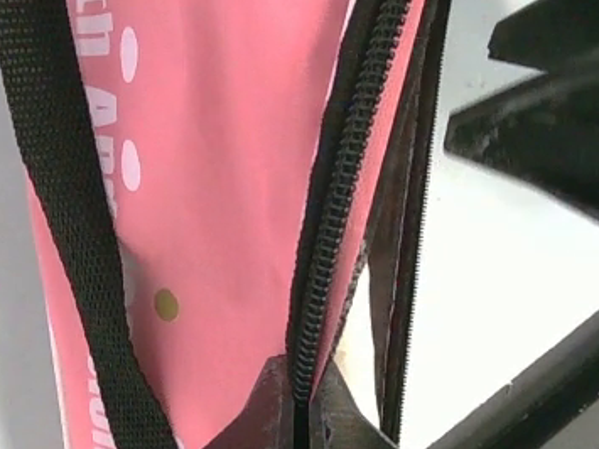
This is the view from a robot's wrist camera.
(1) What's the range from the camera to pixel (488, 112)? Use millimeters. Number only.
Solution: 171
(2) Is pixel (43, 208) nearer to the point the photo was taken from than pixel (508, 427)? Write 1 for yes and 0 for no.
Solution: 1
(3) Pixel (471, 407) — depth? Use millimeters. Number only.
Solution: 307
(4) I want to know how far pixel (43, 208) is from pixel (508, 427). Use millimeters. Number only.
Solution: 240
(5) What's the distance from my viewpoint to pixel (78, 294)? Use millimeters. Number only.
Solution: 201
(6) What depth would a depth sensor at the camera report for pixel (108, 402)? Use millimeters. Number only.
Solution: 200
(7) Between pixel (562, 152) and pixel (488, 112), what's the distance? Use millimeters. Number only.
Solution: 21
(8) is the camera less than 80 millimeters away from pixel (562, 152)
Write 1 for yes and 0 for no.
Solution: 0
